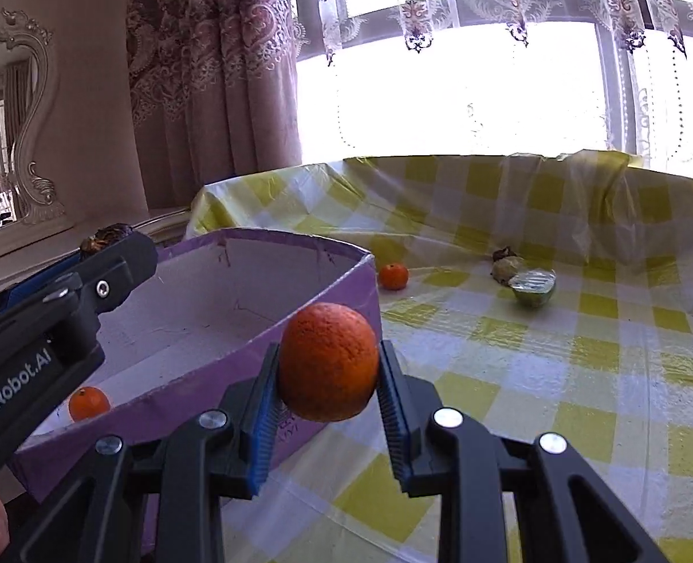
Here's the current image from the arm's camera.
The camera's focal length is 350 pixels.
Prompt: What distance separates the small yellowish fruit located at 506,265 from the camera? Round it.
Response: About 47 cm

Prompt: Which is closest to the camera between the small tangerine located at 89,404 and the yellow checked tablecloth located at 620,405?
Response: The yellow checked tablecloth

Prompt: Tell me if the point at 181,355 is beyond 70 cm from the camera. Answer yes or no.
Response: No

